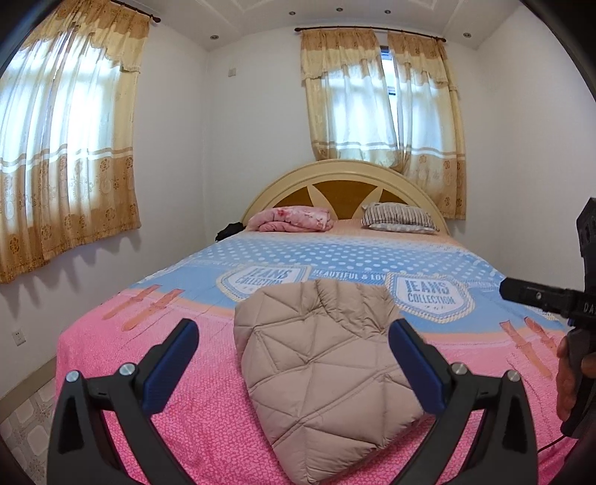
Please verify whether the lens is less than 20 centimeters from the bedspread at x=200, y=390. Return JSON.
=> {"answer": false}
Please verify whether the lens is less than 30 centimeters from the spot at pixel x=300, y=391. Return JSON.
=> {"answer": true}
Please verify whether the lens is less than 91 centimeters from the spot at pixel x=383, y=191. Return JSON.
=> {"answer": false}
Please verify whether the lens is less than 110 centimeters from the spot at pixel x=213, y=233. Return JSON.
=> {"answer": false}
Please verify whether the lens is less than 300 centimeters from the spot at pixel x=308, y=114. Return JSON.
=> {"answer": true}
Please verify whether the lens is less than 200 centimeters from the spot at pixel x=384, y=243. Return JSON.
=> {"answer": true}
